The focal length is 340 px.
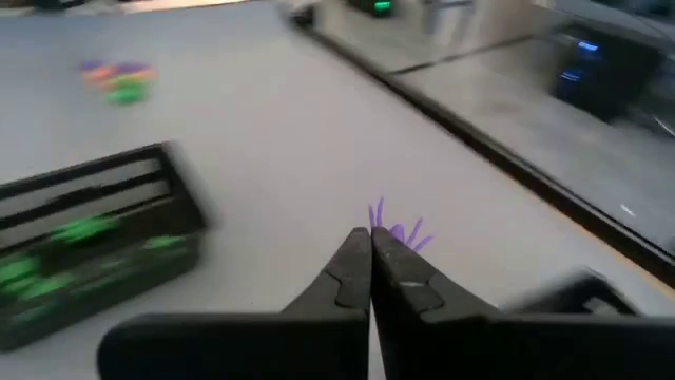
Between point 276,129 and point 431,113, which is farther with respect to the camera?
point 431,113

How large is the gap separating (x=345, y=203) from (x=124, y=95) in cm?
32.3

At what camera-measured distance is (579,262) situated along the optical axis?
1.033ft

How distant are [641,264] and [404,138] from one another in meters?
0.267

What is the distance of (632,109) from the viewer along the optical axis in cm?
235.6

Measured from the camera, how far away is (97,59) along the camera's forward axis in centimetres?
49.6

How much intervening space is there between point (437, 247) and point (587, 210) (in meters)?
0.181

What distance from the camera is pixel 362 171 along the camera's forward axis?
377mm

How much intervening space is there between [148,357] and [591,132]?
9.251ft

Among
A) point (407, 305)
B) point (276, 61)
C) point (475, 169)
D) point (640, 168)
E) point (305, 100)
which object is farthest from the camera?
point (640, 168)

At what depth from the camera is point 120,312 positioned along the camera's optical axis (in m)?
0.241

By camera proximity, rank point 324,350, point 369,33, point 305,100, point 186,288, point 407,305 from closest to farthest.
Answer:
point 324,350 < point 407,305 < point 186,288 < point 305,100 < point 369,33

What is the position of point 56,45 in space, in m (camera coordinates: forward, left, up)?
(0.511, 0.421, 0.214)

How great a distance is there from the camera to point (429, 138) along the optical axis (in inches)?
17.13

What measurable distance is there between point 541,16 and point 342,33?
5.646ft

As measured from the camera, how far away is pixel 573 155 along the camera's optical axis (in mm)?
2020

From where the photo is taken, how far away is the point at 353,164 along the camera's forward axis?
1.261 ft

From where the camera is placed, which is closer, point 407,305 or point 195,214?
point 407,305

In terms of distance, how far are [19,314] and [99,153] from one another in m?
0.189

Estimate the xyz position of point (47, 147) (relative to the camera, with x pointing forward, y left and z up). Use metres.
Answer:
(0.355, 0.301, 0.043)

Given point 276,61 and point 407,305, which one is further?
point 276,61

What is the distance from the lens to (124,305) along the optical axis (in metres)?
0.245

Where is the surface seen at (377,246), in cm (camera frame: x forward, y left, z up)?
(8.9, -1.1, -1.5)
